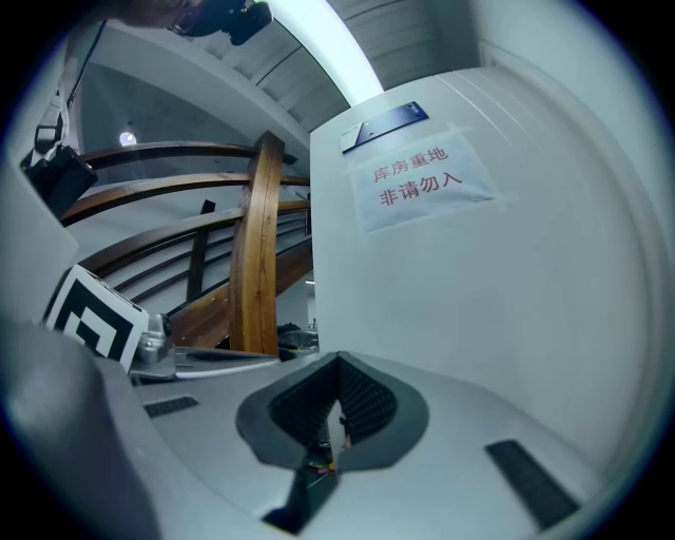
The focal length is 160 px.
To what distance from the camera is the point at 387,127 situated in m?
0.365

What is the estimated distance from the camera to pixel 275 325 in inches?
23.78

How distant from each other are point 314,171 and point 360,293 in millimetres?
442

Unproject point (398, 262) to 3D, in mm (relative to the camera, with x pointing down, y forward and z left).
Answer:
(-19, 311, -119)

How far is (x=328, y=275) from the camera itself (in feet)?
1.298

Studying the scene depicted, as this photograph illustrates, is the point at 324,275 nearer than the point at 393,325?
No

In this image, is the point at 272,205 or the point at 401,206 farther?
the point at 272,205

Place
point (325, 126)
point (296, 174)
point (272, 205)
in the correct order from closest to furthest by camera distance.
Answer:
point (325, 126)
point (272, 205)
point (296, 174)

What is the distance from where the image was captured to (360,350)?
1.057ft

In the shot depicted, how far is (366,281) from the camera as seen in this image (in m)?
0.341

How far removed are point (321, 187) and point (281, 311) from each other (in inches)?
87.10

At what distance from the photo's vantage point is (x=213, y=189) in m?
1.602

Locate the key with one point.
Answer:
(340, 424)

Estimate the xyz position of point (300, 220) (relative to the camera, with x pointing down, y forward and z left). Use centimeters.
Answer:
(-99.8, 302.2, 77.4)

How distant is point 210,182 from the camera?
0.505 m

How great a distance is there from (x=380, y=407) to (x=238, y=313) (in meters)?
0.609

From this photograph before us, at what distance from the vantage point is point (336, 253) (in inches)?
15.47

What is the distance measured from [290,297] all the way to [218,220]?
2.123m
